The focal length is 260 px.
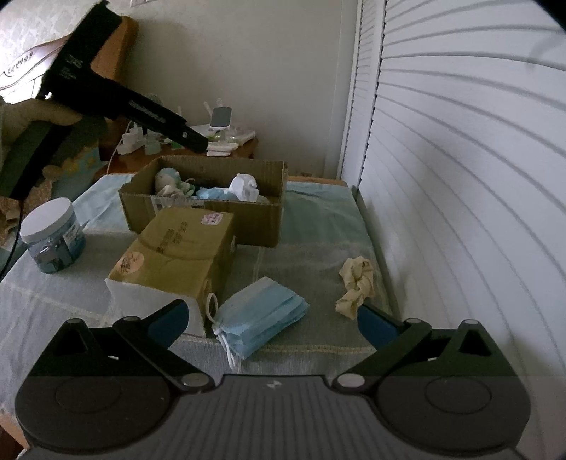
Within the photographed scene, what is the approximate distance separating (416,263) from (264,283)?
0.522 ft

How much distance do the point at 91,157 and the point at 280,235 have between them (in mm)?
852

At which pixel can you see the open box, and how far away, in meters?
(202, 198), 0.321 meters

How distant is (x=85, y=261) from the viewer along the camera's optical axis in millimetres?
302

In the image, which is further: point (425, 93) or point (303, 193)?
point (303, 193)

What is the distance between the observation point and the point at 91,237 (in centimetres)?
34.5

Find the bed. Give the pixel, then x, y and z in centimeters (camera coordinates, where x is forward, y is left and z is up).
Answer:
(318,255), at (32.4, -5.6, -1.6)

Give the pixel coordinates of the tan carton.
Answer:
(173,258)

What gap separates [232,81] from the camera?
84.9 centimetres

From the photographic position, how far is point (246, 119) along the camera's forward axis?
3.074 ft

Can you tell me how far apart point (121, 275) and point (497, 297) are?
289 millimetres

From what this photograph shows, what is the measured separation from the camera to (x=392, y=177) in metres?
0.337

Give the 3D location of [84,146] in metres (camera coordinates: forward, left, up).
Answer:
(0.183, 0.173, 0.087)

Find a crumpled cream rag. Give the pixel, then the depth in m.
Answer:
(356, 287), 0.259 m

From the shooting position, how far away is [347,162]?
851mm

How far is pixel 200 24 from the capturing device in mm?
706

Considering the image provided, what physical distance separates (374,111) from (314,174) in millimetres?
637

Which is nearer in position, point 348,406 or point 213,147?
point 348,406

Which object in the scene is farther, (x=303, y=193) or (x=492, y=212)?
(x=303, y=193)

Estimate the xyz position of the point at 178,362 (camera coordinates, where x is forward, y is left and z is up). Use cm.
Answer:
(6.1, 2.5, -3.1)

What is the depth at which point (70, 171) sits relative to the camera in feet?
2.325
